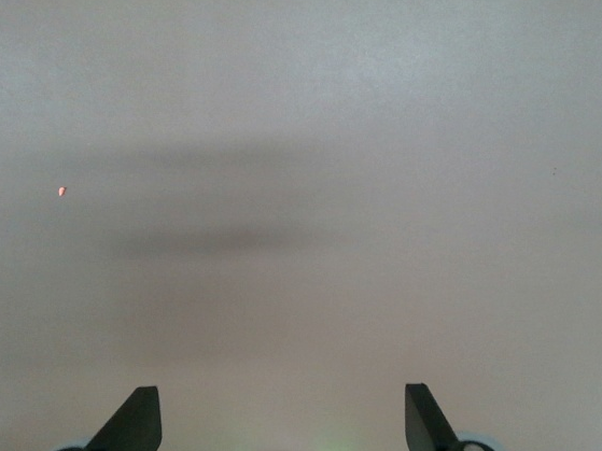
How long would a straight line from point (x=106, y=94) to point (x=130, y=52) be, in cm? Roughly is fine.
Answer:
My estimate is 6 centimeters.
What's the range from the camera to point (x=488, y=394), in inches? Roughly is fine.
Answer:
Estimated at 25 inches.
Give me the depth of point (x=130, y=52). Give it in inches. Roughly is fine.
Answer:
Point (x=130, y=52) sits about 20 inches away.
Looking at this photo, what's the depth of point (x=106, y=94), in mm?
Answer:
Maybe 525 millimeters.
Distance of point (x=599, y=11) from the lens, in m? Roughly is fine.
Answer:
It's roughly 0.48 meters from the lens.
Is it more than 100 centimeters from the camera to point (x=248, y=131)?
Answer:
No.
